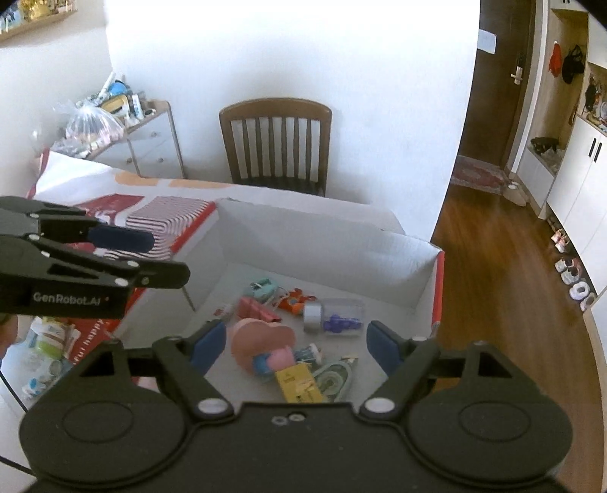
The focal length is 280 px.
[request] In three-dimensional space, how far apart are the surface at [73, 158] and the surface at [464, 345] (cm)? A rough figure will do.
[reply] Roughly 170 cm
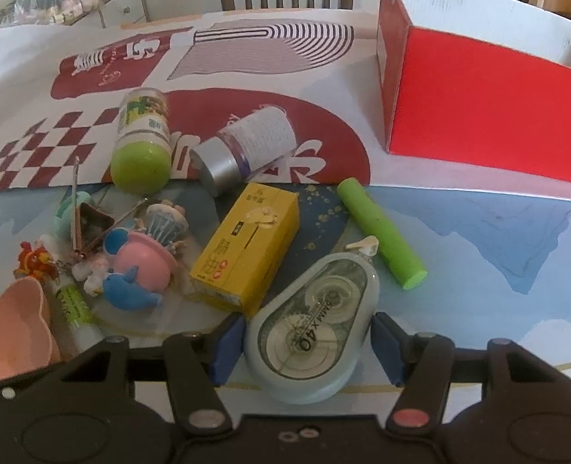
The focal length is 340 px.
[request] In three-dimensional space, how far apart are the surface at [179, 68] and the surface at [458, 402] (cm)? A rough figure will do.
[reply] Roughly 43 cm
